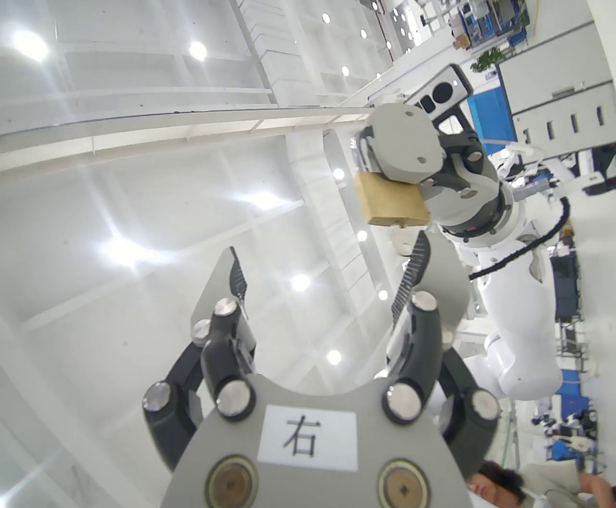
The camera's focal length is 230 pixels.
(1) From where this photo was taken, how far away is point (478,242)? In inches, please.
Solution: 9.5 in
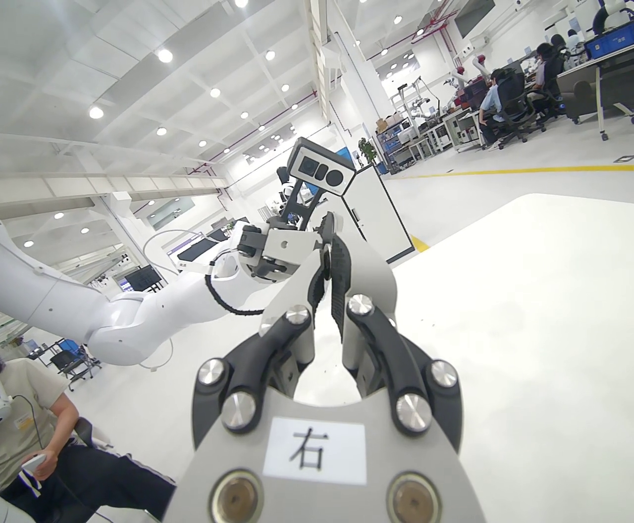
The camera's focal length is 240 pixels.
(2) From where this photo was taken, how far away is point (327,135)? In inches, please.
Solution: 237.9 in
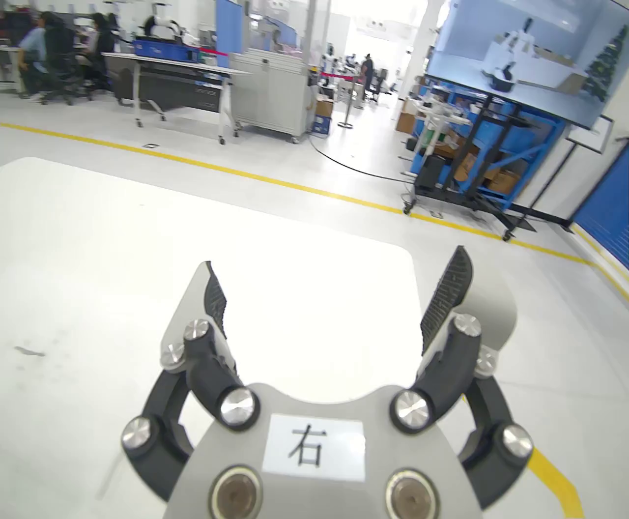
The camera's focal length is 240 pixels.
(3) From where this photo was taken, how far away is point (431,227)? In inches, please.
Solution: 77.8 in
